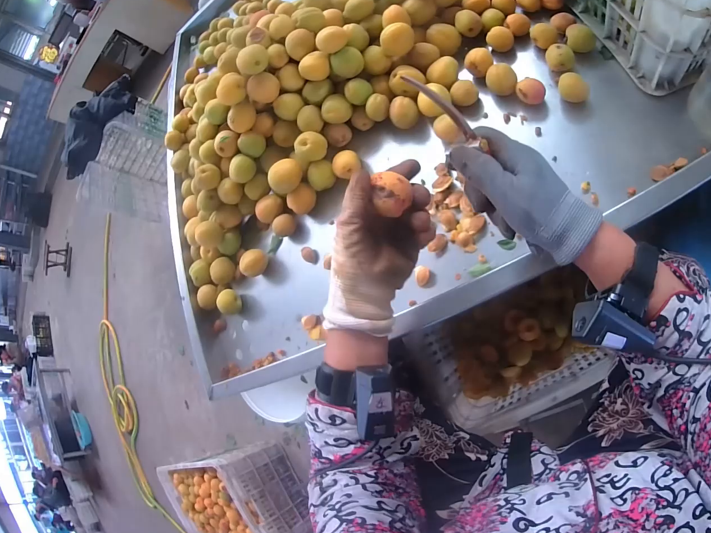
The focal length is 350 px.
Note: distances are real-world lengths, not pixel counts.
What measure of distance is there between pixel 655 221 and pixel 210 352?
2.741 ft

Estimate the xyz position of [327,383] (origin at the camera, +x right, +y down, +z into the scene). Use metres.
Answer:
(-0.029, 0.112, 0.315)

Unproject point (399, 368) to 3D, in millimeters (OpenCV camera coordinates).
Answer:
(63, 154, 499)

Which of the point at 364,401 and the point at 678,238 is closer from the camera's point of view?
the point at 364,401

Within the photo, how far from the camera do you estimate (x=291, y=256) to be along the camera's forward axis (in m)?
0.540

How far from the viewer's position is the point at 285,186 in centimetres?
47.4

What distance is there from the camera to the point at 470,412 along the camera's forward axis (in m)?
0.550

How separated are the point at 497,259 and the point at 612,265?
182 mm

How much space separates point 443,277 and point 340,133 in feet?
0.813

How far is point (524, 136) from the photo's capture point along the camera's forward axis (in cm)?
37.1

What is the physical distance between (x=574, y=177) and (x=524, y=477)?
37.1 centimetres

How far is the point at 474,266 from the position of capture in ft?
1.279

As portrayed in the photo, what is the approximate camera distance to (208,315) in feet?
1.902

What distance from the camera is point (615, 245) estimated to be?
0.645 feet

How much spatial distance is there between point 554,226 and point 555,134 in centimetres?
23.1

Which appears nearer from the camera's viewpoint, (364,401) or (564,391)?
(364,401)

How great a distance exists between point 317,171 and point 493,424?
0.468 meters

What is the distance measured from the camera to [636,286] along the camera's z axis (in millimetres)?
186

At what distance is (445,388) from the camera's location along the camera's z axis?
550 millimetres

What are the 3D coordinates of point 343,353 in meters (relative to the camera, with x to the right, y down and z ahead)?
(-0.012, 0.082, 0.319)
